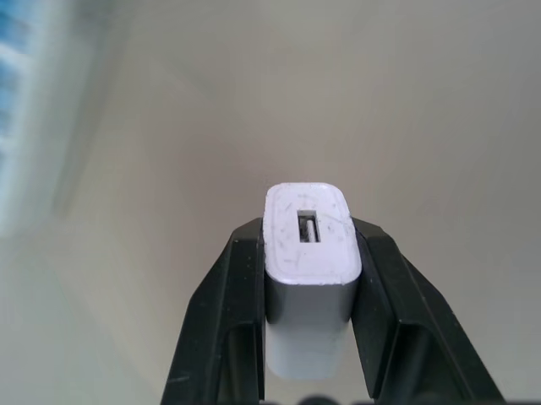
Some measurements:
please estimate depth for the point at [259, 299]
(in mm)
65 mm.
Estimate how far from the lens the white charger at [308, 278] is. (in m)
0.07 m.
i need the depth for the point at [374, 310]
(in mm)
69 mm.
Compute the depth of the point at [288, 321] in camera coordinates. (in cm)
8 cm.
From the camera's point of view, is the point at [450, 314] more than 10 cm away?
No.
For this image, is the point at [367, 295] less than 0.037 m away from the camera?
No.
